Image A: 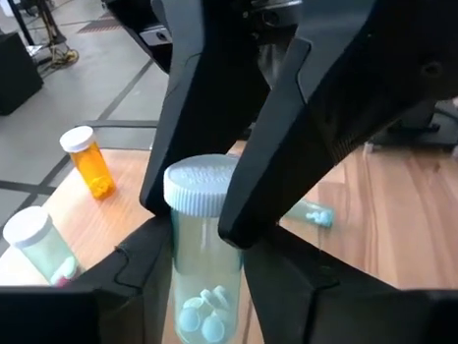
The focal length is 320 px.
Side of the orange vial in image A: left.
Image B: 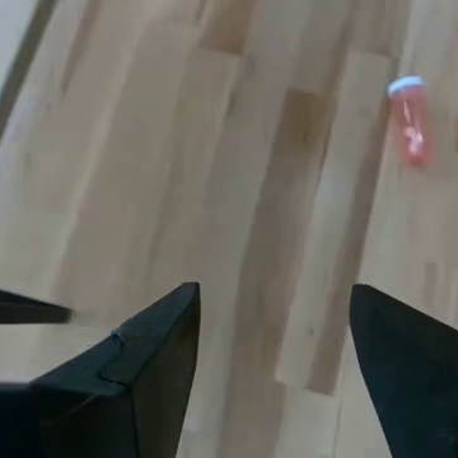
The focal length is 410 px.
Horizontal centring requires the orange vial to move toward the left.
